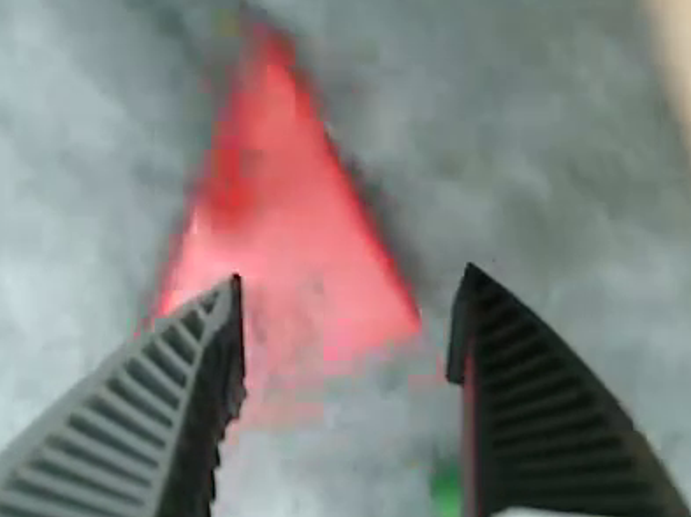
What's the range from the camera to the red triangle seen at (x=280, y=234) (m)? It's roughly 0.134 m from the lens.
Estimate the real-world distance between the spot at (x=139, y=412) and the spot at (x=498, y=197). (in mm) Close to 68 mm.
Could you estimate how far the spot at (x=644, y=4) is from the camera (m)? It's about 0.111 m away.
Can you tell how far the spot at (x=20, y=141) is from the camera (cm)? I'd say 11.6 cm.
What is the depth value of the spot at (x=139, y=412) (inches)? It's roughly 3.8 in from the lens.
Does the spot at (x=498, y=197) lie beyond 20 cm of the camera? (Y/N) N.
